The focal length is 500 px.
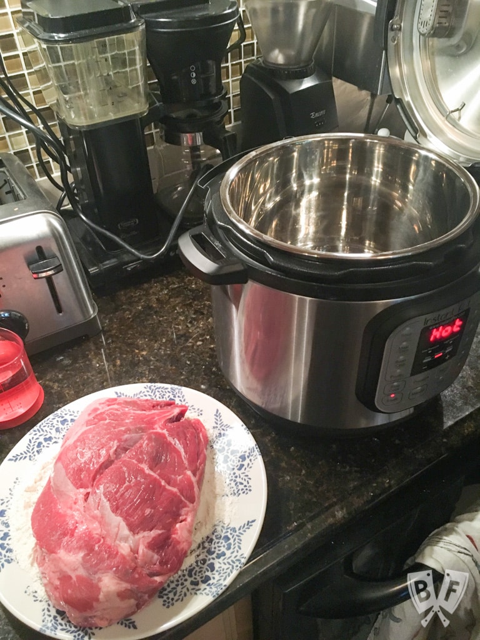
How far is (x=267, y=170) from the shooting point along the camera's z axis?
2.36 feet

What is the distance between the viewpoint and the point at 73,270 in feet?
2.40

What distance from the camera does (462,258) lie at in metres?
0.51

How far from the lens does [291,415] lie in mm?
605

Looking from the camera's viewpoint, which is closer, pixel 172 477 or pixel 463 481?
pixel 172 477

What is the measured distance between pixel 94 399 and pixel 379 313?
15.8 inches

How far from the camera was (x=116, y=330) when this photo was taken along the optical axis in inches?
32.5

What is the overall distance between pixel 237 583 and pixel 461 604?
364mm

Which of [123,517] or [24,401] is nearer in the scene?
[123,517]

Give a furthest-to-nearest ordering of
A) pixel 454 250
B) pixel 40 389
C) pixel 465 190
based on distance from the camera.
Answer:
pixel 40 389
pixel 465 190
pixel 454 250

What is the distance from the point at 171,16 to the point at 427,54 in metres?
0.43

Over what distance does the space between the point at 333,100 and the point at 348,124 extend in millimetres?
244

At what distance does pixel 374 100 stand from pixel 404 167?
0.46 m

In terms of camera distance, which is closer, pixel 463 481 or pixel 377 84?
pixel 463 481

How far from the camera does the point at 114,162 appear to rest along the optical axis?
31.6 inches

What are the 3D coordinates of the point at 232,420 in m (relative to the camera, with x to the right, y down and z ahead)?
(-0.01, 0.13, 0.65)

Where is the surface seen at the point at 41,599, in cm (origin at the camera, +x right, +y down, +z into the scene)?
(-19, 27, 49)

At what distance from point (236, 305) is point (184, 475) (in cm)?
20

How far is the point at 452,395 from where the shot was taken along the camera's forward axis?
0.70 metres

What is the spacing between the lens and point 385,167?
73 centimetres

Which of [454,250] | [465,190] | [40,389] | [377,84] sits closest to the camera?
[454,250]

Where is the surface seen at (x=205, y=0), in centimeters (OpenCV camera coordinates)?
(-5, -49, 76)

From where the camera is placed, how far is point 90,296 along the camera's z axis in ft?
2.55
